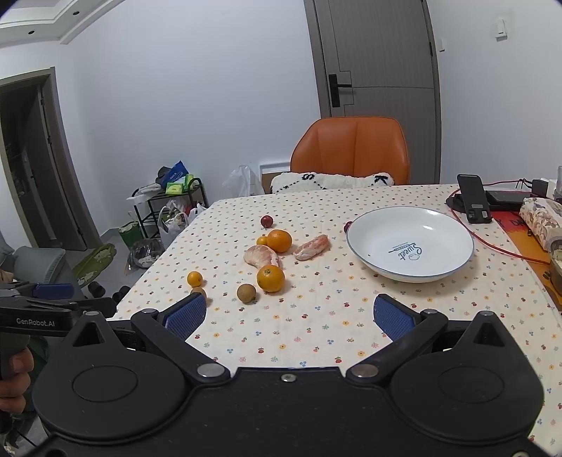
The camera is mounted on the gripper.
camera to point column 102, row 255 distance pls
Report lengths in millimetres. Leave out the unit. 2118
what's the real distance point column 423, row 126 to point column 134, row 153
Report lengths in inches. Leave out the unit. 95.3
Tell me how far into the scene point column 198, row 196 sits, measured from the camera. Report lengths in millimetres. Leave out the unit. 2036
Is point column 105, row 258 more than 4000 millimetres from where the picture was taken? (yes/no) no
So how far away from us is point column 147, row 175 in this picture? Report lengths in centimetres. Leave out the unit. 210.7
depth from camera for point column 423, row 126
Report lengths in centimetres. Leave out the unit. 162.0
